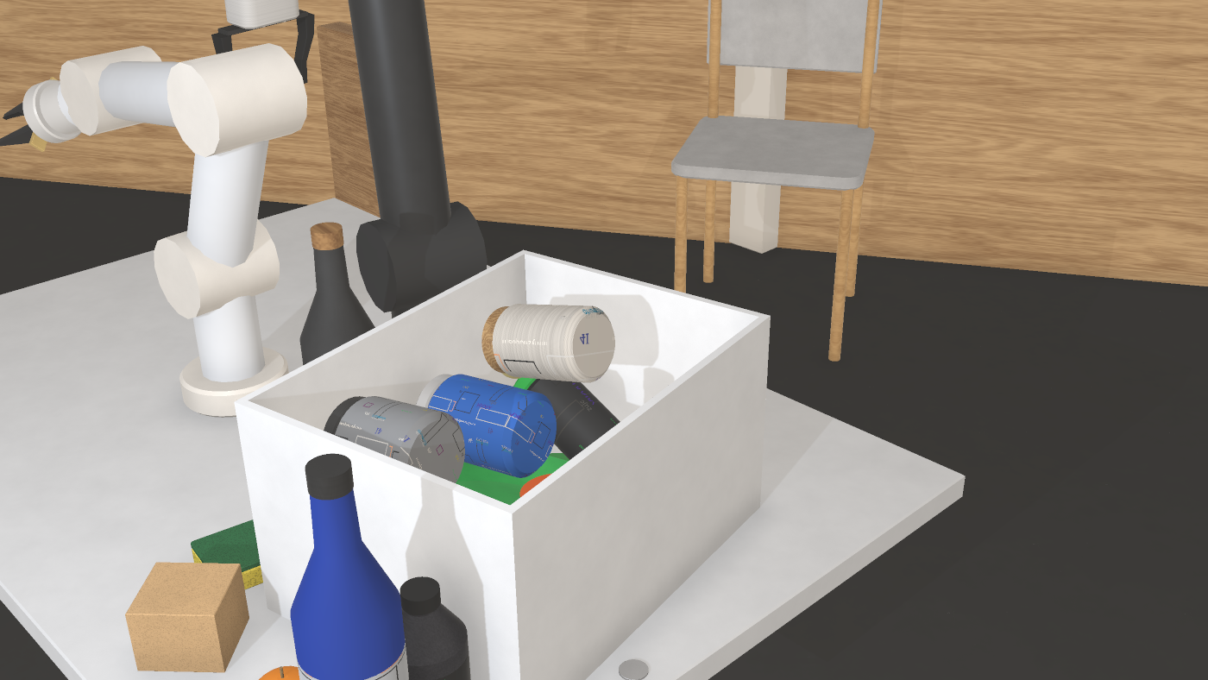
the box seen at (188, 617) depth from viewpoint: 42 inches.
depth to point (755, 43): 123 inches.
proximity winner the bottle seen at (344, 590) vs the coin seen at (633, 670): The bottle.
